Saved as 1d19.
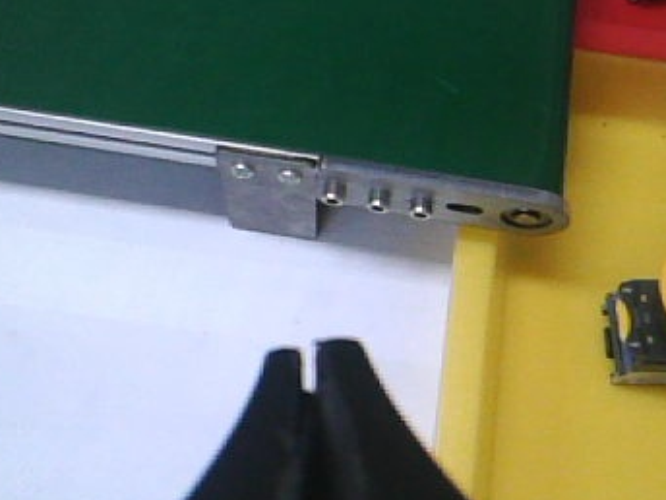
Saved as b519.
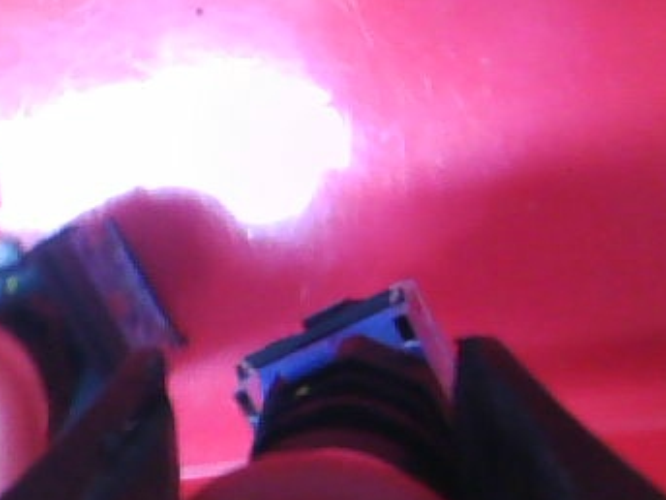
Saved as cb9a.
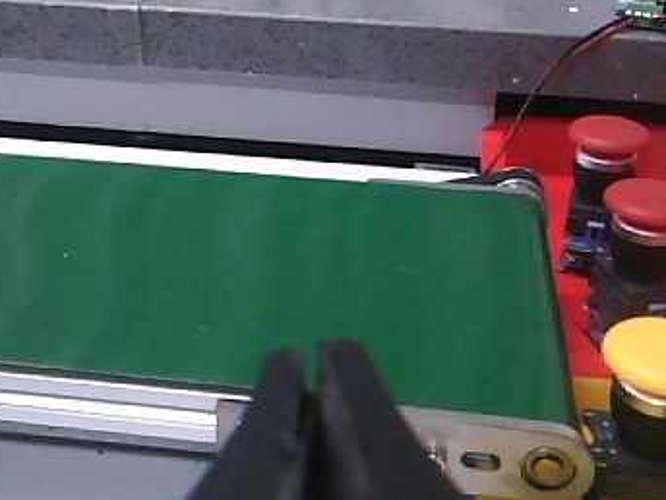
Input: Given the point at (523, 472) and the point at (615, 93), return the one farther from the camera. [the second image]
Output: The point at (615, 93) is deeper.
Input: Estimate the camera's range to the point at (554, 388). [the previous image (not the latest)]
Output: Maybe 20.7 centimetres.
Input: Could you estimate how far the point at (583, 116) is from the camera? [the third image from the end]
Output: 38.4 centimetres or so.
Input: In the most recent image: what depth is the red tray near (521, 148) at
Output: I'd say 58.3 centimetres.
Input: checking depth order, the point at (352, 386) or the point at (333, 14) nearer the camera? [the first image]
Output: The point at (352, 386) is nearer the lens.
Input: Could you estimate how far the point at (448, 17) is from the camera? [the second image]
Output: The depth is 19.6 centimetres.
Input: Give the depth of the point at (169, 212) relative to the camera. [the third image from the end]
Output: Looks like 36.9 centimetres.
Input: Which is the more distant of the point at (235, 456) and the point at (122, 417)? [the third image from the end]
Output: Probably the point at (122, 417).
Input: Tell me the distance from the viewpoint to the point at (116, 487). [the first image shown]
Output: 33.4 centimetres.
